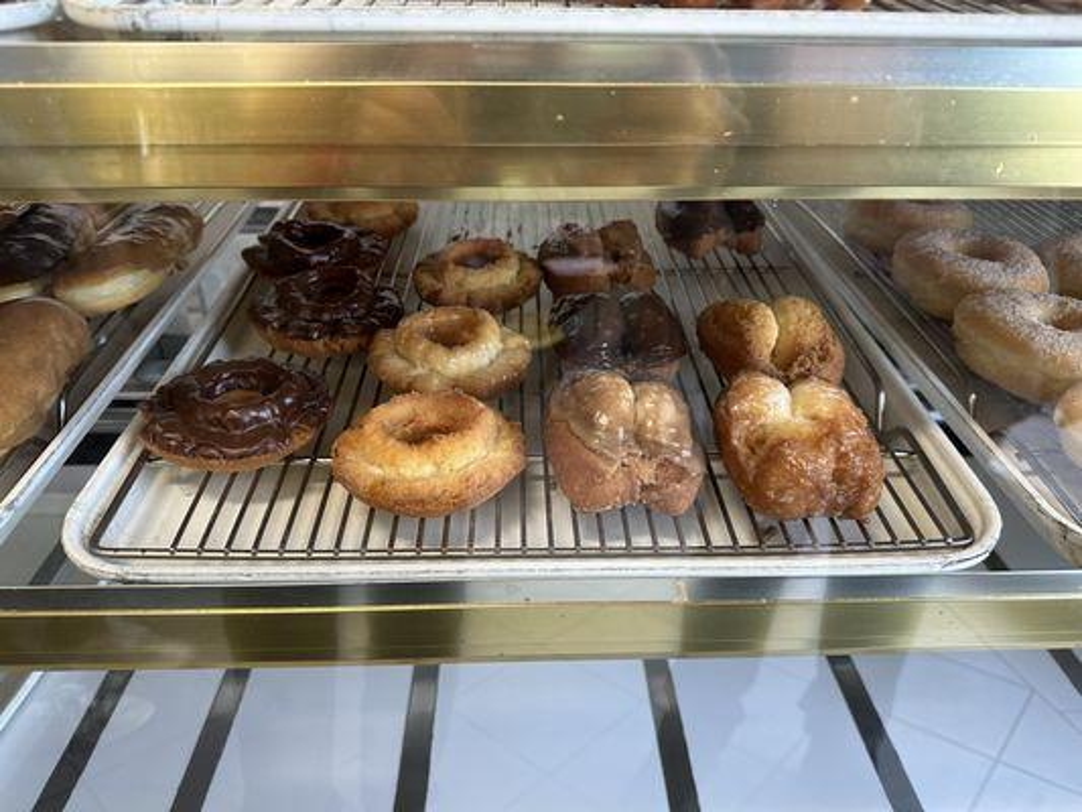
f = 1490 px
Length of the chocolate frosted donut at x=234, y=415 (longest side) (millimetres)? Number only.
100
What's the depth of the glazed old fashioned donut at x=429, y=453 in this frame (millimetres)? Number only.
748
